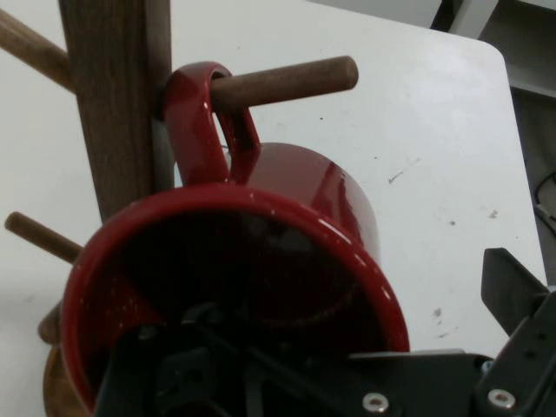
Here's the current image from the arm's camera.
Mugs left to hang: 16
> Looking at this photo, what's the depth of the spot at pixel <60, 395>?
34.2cm
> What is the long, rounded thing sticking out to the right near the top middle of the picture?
It is a wooden peg.
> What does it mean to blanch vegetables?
Boil briefly, then chill in ice water
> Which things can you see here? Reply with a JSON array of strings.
["red mug", "wooden stand with pegs", "white table", "black gripper"]
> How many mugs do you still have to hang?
There are 16 mugs left to hang.
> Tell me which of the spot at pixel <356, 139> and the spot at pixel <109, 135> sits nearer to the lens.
the spot at pixel <109, 135>
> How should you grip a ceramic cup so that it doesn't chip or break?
Gently but firmly, without knocking it
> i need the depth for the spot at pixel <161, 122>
16.6cm
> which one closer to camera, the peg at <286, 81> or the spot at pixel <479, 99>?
the peg at <286, 81>
